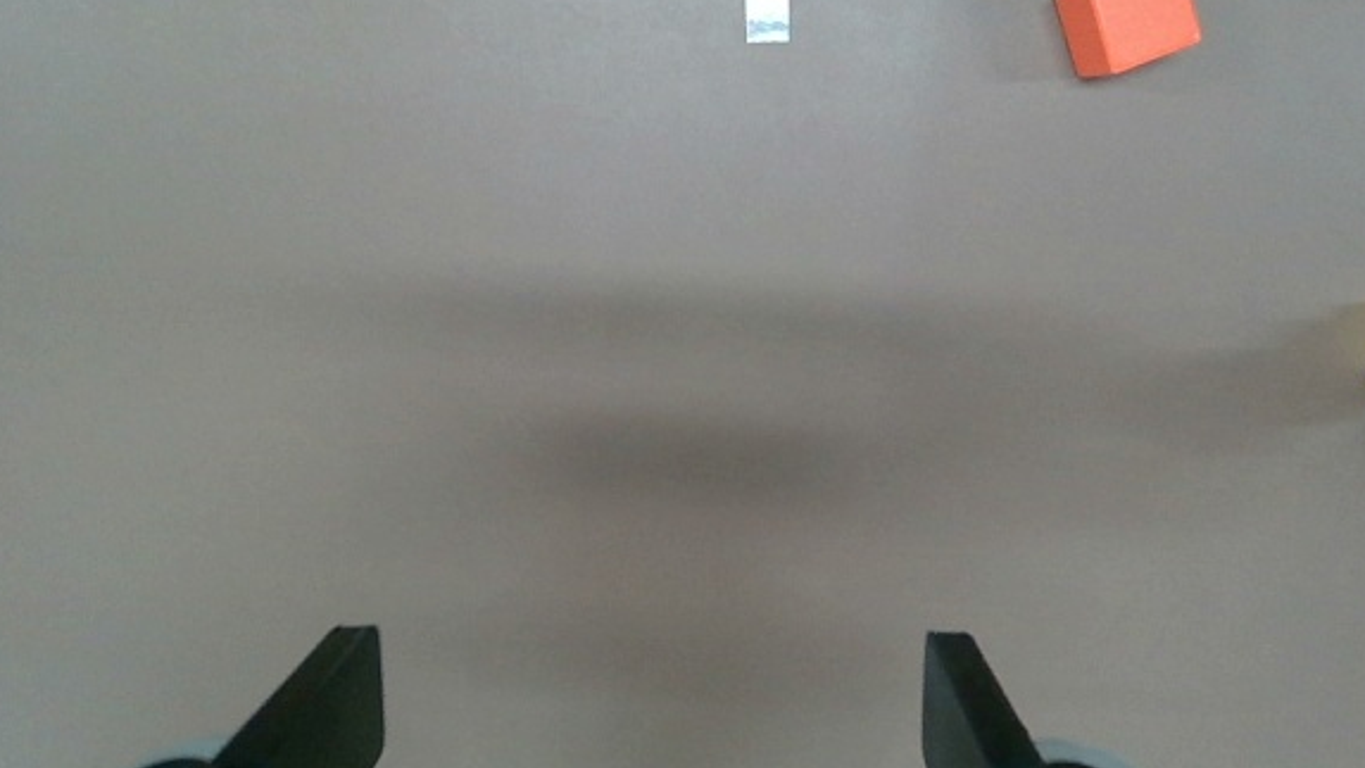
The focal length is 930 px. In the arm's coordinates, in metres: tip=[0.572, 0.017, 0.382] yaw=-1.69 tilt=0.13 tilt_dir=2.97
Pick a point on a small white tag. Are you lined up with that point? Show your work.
Small white tag: pixel (769, 20)
Where the gripper would land: (700, 266)
Gap right in the image ≈ 0.042 m
Gap up in the image ≈ 0.140 m
Image right, in the arm's axes = (cos(yaw), sin(yaw)) = (cos(-1.69), sin(-1.69)) = (-0.119, -0.993)
Image up, in the arm's axes = (-sin(yaw), cos(yaw)) = (0.993, -0.119)
Move = gap right × image right + gap up × image up = 0.042 × (-0.119, -0.993) + 0.140 × (0.993, -0.119) = (0.134, -0.058) m
New position = tip + move = (0.572, 0.017) + (0.134, -0.058) = (0.706, -0.041) m
Distance to move = √(0.134² + (-0.058)²) = 0.146 m
Lined up (within 0.02 m)? 0.146 ≥ 0.02, so no
